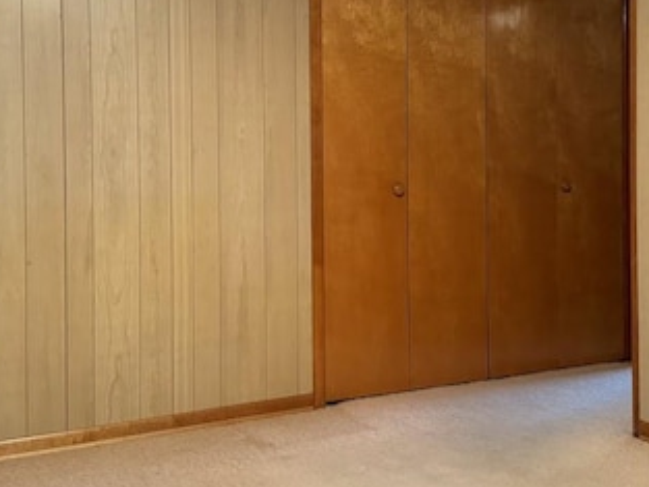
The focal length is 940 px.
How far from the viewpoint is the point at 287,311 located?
392 cm

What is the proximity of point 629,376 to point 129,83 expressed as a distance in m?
2.70

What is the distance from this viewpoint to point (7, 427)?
340 centimetres

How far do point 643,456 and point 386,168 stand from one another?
159 centimetres

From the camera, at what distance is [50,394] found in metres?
3.47

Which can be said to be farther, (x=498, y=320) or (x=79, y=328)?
(x=498, y=320)

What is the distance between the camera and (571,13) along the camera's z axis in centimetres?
460

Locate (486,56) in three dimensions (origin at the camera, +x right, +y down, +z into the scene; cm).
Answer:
(76, -88, 438)

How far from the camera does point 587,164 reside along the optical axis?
471 centimetres

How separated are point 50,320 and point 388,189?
5.08 ft

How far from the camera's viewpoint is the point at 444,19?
4249 millimetres

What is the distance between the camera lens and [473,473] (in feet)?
10.4

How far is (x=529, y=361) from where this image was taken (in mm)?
4608

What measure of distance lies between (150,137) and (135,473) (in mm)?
1219

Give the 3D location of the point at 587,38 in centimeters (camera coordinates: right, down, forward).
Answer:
(133, -104, 467)

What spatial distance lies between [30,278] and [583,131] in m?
2.77

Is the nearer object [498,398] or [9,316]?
[9,316]

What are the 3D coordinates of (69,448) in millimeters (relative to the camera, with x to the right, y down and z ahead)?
(-919, 735, 3479)

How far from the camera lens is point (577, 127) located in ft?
15.3

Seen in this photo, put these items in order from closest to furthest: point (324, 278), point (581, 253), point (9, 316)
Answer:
point (9, 316), point (324, 278), point (581, 253)

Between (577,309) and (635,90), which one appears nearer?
(635,90)

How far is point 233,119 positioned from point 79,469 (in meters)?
1.42

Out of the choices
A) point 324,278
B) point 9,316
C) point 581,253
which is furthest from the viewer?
point 581,253
